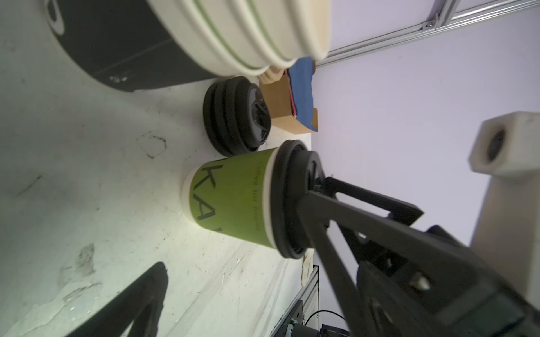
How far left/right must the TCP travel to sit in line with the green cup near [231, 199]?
2.6 centimetres left

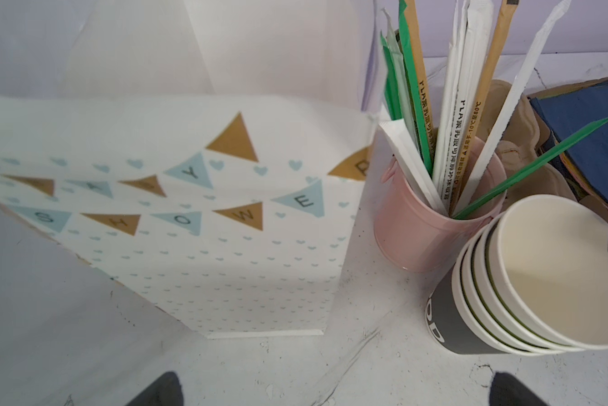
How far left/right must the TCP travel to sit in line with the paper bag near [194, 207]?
4.5 centimetres left

